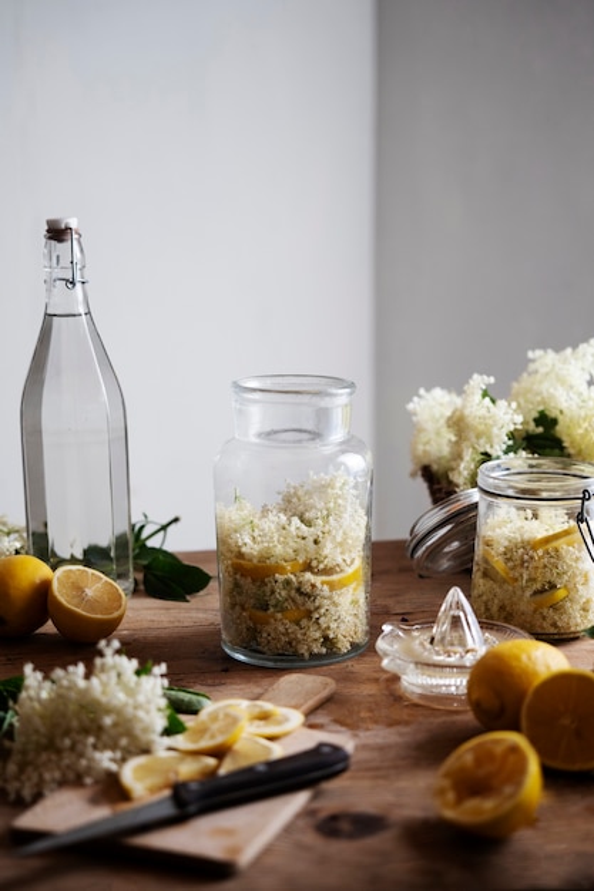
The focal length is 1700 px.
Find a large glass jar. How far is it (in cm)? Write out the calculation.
Position in the image: (292, 523)
Endpoints: (295, 375), (295, 665)
Apparent size = 665 − 375 = 290 px
True size ≈ 21.1 cm
Depth = focal length × true size ÷ apparent size = 1700 × 21.1 ÷ 290 = 123.7 cm
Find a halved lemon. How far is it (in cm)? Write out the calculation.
Position in the image: (490, 784)
Endpoints: (445, 819), (534, 750)
Apparent size = √((534 − 445)² + (819 − 750)²) = 113 px
True size ≈ 6.5 cm
Depth = focal length × true size ÷ apparent size = 1700 × 6.5 ÷ 113 = 97.8 cm
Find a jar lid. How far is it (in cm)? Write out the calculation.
Position in the image: (445, 535)
Endpoints: (422, 575), (473, 488)
Apparent size = √((473 − 422)² + (575 − 488)²) = 101 px
True size ≈ 8.1 cm
Depth = focal length × true size ÷ apparent size = 1700 × 8.1 ÷ 101 = 136.3 cm
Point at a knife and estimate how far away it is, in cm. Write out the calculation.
Position in the image: (205, 797)
Endpoints: (14, 851), (348, 755)
Apparent size = √((348 − 14)² + (851 − 755)²) = 348 px
True size ≈ 20.4 cm
Depth = focal length × true size ÷ apparent size = 1700 × 20.4 ÷ 348 = 99.7 cm
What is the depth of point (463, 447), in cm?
143.5
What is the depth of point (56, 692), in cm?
105.8
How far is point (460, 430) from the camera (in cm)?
145.0
